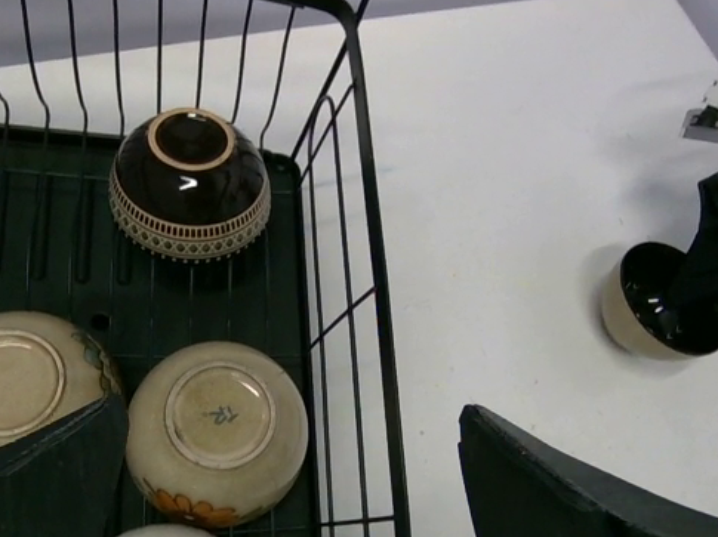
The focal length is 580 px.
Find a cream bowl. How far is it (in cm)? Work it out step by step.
Pixel: (216, 448)
Opposite edges: (216, 342), (216, 527)
Apparent span = 527 - 342 = 185 px
True span ~ 10.6 cm
Depth = focal length * true span / apparent span = 580 * 10.6 / 185 = 33.2 cm
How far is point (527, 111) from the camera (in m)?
0.62
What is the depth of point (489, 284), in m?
0.54
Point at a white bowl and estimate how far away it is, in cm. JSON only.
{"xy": [12, 372], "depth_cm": 30.1}
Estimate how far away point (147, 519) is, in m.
0.38
